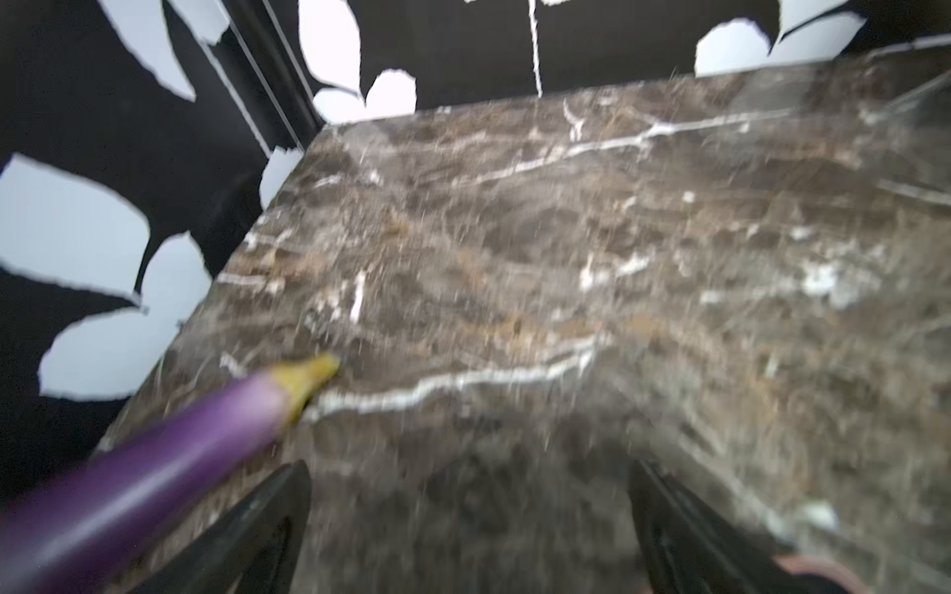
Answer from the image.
The gripper is lined up with the purple eggplant once it moves one hundred fifty-one millimetres left and fifty millimetres down.
The range from the camera to the purple eggplant is one hundred thirty-two millimetres.
